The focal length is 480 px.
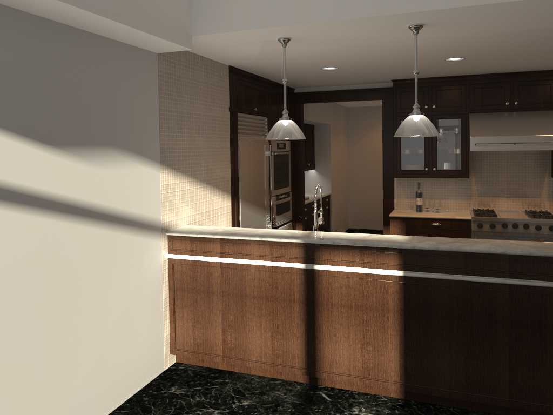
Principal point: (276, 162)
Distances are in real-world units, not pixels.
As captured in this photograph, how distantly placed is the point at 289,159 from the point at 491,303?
3919 mm

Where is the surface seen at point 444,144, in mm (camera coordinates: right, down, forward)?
(2079, -228, 5911)

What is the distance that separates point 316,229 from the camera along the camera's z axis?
3826mm

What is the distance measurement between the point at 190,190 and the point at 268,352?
1.48 metres

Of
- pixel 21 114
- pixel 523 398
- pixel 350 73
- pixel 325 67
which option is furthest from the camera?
pixel 350 73

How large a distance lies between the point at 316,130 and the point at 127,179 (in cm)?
580

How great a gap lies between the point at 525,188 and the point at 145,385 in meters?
4.86

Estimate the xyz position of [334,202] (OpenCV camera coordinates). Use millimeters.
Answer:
(1095, 753, 8996)

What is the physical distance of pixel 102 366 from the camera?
310cm

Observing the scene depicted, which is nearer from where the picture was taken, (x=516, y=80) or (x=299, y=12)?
(x=299, y=12)

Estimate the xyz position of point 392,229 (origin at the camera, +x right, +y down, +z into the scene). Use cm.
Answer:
(142, 82, 585)

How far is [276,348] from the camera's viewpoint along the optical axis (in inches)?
139

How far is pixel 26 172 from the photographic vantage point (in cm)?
255

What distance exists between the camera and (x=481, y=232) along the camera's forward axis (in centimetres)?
547

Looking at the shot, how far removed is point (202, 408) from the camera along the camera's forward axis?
320 cm

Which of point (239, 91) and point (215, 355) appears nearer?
point (215, 355)

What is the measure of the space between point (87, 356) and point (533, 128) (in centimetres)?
498

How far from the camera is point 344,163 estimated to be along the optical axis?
32.4 ft

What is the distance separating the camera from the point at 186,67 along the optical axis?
13.4ft

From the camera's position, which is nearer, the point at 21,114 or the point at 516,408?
the point at 21,114

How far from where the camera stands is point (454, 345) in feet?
10.1

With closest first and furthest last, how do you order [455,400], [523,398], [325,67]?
1. [523,398]
2. [455,400]
3. [325,67]

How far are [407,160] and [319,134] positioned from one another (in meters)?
2.91
